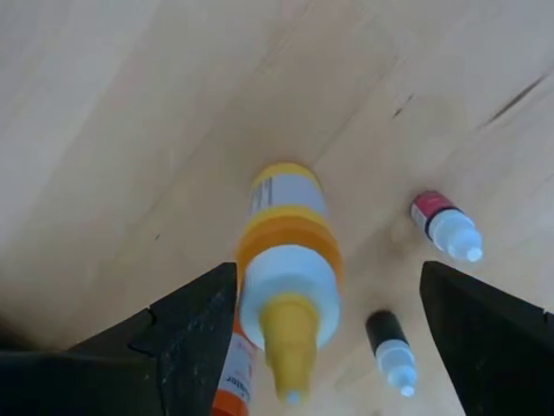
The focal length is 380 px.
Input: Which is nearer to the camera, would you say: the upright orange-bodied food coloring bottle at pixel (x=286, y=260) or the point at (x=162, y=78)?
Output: upright orange-bodied food coloring bottle at pixel (x=286, y=260)
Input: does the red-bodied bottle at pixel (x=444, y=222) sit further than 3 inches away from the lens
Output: yes
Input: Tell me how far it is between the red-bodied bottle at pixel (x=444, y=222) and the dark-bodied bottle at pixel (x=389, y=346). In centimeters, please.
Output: 7.0
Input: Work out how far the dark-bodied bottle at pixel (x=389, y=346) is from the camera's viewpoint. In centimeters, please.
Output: 18.6
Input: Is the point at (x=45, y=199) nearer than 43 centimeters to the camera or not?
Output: yes
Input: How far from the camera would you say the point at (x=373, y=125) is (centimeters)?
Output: 17.4
